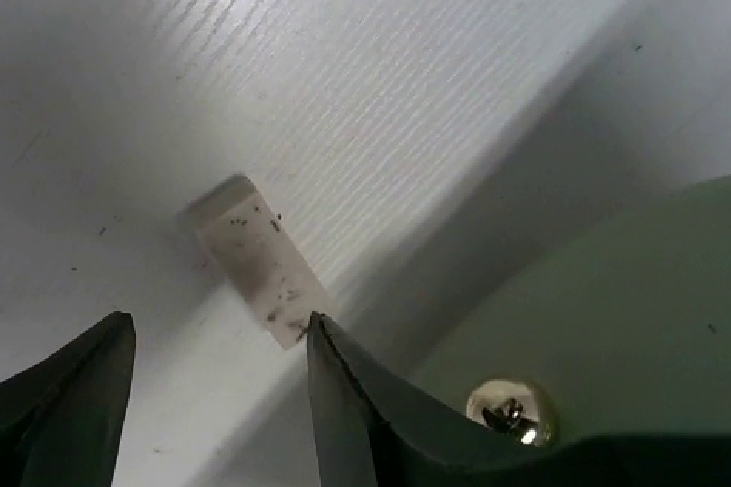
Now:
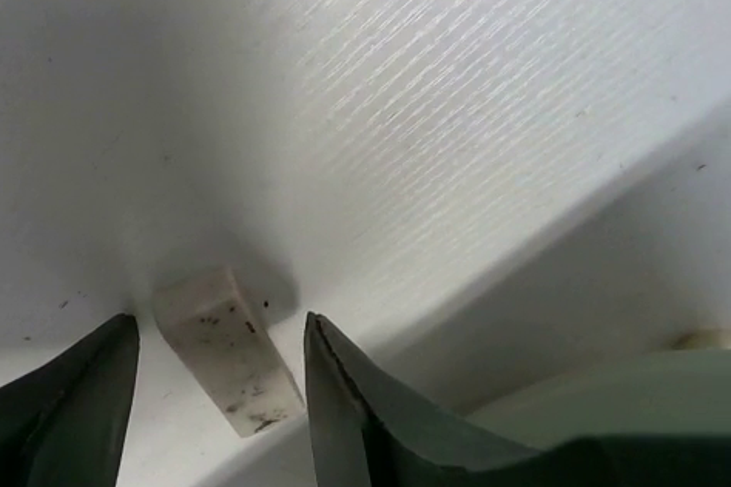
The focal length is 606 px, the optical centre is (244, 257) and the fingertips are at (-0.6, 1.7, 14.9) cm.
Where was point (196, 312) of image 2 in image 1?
[225, 214]
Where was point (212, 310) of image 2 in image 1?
[239, 211]
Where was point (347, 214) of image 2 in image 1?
[338, 119]
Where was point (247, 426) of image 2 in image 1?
[288, 335]
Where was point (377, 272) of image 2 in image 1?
[373, 175]
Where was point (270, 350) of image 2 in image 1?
[296, 249]
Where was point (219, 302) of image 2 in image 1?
[245, 203]
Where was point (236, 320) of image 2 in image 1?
[262, 220]
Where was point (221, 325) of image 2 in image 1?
[249, 226]
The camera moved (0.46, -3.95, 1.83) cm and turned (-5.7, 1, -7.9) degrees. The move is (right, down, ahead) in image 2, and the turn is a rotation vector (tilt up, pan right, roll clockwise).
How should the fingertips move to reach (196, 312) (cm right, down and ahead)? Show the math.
In image 1: (225, 214)
Lens distortion: small
With the camera's turn undone = (225, 214) rotated by (5.7, -1, 7.9) degrees = (224, 150)
Parallax in y = 150 - 312 = -162 px
Pixels from centre = 150 - 257 = -107 px
Depth = (focal length × move down - pixels from centre × move ahead) / parallax = (606 × (-3.95) - (-107) × 1.83) / (-162) = (-2393.7 - (-195.81)) / (-162) = -2197.89 / (-162) = 13.6 cm
Right of the camera = (x - centre x) × depth / focal length = (196 - 244) × 13.6 / 606 = -1.1 cm
Down from the camera = (y - centre y) × depth / focal length = (312 - 257) × 13.6 / 606 = 1.2 cm
Offset = (right, down, depth) - fingertips = (-1.1, 1.2, 13.6) - (-0.6, 1.7, 14.9) = (-0.5, -0.5, -1.3) cm
Between the fingers? maybe
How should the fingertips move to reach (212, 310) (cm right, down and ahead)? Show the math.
In image 1: (239, 211)
Lens distortion: small
With the camera's turn undone = (239, 211) rotated by (5.7, -1, 7.9) degrees = (239, 149)
Parallax in y = 149 - 310 = -161 px
Pixels from centre = 149 - 257 = -108 px
Depth = (focal length × move down - pixels from centre × move ahead) / parallax = (606 × (-3.95) - (-108) × 1.83) / (-161) = (-2393.7 - (-197.64)) / (-161) = -2196.06 / (-161) = 13.6 cm
Right of the camera = (x - centre x) × depth / focal length = (212 - 244) × 13.6 / 606 = -0.7 cm
Down from the camera = (y - centre y) × depth / focal length = (310 - 257) × 13.6 / 606 = 1.2 cm
Offset = (right, down, depth) - fingertips = (-0.7, 1.2, 13.6) - (-0.6, 1.7, 14.9) = (-0.1, -0.5, -1.3) cm
Between the fingers? maybe
